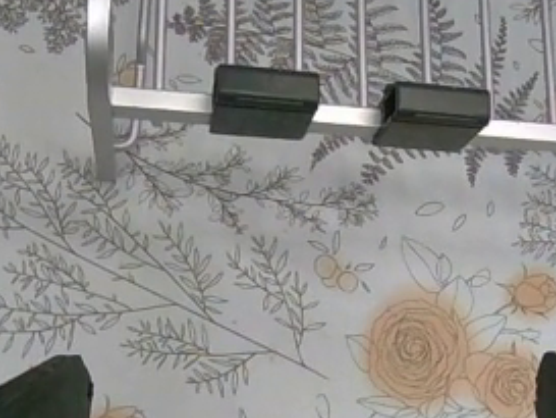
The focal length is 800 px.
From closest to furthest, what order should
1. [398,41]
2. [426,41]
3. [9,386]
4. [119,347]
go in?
[9,386] < [119,347] < [426,41] < [398,41]

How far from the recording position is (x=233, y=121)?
24.4 centimetres

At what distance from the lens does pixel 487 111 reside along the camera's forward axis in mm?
240

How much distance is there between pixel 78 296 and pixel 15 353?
0.030m

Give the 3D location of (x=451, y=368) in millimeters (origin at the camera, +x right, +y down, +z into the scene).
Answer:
(68, 62, 308)

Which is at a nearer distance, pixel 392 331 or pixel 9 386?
pixel 9 386

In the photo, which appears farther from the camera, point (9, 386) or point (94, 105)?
point (94, 105)

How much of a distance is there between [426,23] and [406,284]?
0.338 ft

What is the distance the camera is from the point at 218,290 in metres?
0.303

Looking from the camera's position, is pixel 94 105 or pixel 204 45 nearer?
pixel 94 105

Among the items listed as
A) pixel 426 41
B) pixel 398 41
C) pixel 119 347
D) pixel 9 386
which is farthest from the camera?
pixel 398 41

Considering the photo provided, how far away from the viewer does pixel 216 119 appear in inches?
9.57

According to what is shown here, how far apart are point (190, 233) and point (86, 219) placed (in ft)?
0.127

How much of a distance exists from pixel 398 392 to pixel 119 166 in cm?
13.7

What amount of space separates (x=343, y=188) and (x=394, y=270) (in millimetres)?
38

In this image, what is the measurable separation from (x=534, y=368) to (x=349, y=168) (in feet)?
0.358

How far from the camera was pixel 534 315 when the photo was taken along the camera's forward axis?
317mm

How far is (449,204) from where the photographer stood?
32.4 cm

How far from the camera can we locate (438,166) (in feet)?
1.076

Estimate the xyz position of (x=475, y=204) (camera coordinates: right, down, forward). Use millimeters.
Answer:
(81, -1, 326)

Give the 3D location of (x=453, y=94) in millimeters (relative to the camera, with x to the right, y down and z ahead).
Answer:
(52, -34, 239)

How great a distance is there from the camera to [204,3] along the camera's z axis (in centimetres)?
33.2

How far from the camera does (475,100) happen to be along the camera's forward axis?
24.0 centimetres
